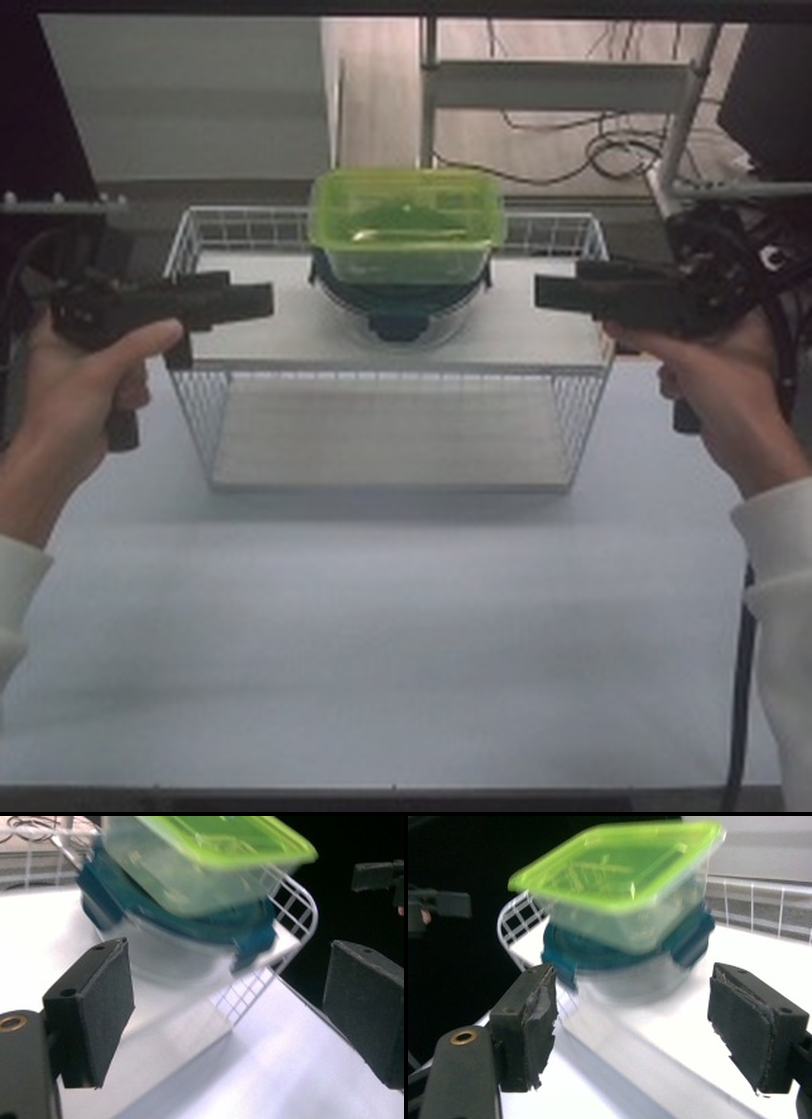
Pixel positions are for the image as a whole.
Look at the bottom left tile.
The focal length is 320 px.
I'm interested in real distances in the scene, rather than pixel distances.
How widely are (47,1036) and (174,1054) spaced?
1.215 ft

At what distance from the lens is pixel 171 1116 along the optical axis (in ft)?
1.263

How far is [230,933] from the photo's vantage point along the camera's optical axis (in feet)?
0.692

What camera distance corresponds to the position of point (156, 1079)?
15.60 inches

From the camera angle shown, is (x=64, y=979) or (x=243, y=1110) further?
(x=243, y=1110)

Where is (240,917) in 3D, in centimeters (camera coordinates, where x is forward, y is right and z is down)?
(22.5, 2.7, -3.6)

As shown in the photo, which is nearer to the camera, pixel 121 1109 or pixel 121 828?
pixel 121 828

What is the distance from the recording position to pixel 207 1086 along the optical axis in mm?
435

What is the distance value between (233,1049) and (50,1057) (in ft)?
1.471

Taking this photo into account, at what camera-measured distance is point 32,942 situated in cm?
22.9

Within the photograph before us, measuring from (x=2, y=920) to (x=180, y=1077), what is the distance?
0.291 meters

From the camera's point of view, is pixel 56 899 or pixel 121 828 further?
pixel 56 899

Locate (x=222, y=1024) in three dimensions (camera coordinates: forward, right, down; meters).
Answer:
(0.504, 0.033, 0.092)

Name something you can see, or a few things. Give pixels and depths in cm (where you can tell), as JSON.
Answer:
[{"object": "green lid", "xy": [206, 846]}, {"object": "teal lid", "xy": [191, 933], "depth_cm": 19.6}]

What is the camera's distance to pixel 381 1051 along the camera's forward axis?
83 millimetres

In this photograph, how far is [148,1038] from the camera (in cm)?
43.1

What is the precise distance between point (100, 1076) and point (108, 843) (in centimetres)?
17.4

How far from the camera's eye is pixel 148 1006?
22.2cm
